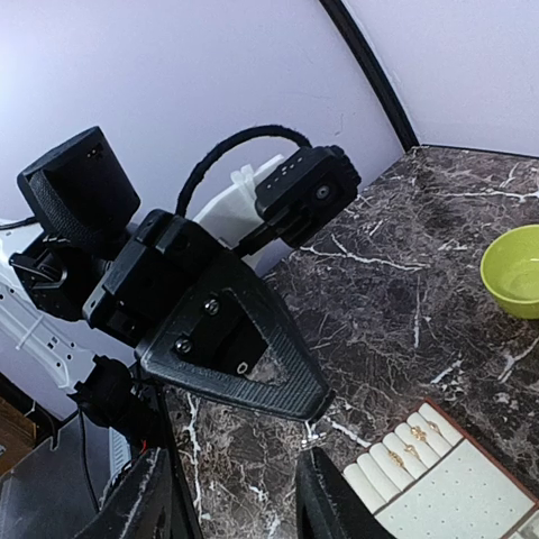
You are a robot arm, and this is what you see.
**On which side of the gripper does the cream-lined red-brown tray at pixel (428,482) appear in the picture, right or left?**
right

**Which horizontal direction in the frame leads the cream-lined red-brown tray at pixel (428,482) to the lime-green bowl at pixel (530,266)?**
right

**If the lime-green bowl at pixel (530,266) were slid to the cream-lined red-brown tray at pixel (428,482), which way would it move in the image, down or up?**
down

